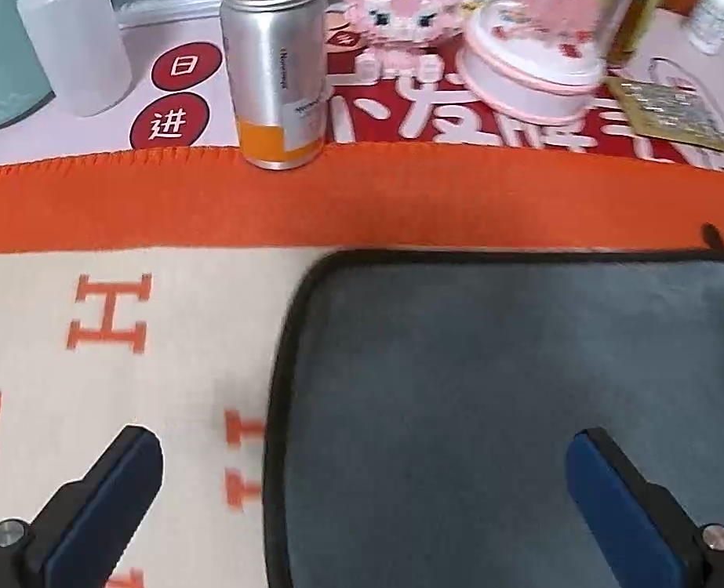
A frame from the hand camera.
<question>Estimate the distance between the camera and point [691, 433].
(A) 20 cm
(B) 35 cm</question>
<answer>A</answer>
<question>Where along the depth axis is point [299, 93], counting from the camera?
(A) 13 cm
(B) 4 cm
(C) 23 cm
(D) 8 cm</question>
<answer>C</answer>
<question>Depth reading at point [567, 258]?
(A) 24 cm
(B) 6 cm
(C) 15 cm
(D) 10 cm</question>
<answer>A</answer>
<question>Where along the depth axis is point [169, 225], counting from the camera?
(A) 55 cm
(B) 25 cm</question>
<answer>B</answer>
<question>how far apart point [169, 225] and point [67, 23]
(A) 5 cm
(B) 9 cm
(C) 3 cm
(D) 16 cm</question>
<answer>D</answer>
<question>Less than 50 cm between the lens and point [67, 23]?
(A) No
(B) Yes</question>
<answer>B</answer>
<question>How far away from the viewer does point [560, 215] sit?
(A) 56 cm
(B) 27 cm</question>
<answer>B</answer>
